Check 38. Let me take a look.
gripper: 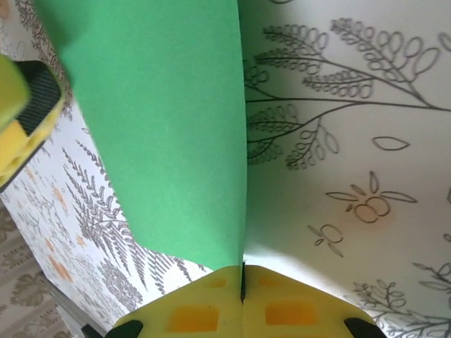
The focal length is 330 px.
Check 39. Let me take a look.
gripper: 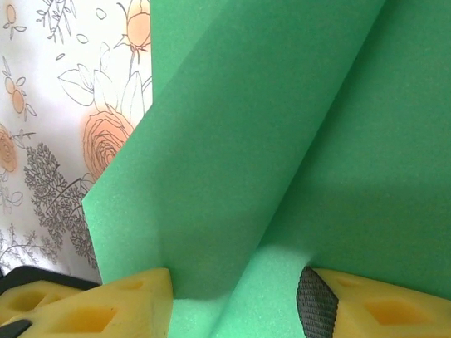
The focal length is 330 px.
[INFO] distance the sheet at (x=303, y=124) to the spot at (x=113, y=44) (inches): 3
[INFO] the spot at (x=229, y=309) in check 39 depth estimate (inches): 5
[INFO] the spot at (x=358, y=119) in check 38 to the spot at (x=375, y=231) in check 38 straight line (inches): 1
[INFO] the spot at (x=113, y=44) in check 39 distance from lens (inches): 5
